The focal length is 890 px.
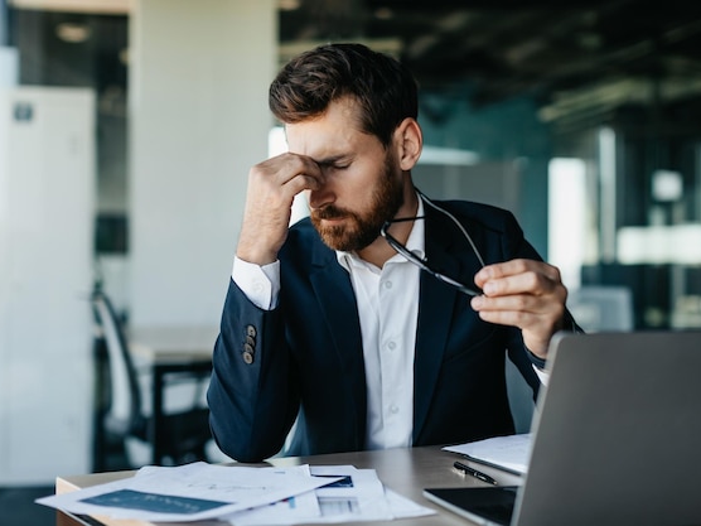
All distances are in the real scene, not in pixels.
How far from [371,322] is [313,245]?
20cm

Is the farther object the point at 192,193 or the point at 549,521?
the point at 192,193

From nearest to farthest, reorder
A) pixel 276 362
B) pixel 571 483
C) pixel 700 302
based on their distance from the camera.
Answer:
pixel 571 483 → pixel 276 362 → pixel 700 302

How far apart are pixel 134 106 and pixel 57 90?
346mm

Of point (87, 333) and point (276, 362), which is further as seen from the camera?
point (87, 333)

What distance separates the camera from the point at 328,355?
167 centimetres

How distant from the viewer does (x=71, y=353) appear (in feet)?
13.2

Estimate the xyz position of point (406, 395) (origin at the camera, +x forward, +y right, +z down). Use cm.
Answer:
(170, 11, 25)

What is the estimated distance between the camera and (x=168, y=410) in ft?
12.5

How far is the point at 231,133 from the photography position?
428 centimetres

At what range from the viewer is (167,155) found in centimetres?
417

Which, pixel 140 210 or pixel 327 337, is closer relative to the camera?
pixel 327 337

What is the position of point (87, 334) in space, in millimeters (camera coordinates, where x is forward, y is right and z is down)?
(4021, -1192, 326)

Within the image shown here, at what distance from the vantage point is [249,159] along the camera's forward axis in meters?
4.30

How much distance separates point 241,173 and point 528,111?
363cm

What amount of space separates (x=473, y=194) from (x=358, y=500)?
4027 mm

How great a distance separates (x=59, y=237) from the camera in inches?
156

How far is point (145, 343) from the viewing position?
12.8ft

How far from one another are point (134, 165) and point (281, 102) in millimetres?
2516

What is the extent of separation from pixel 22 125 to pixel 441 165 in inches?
95.0

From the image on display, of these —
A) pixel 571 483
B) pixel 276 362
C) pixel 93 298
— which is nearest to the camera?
pixel 571 483

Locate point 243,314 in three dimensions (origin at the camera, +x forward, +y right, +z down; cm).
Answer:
(151, -18, 9)

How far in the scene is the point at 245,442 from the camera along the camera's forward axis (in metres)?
1.56
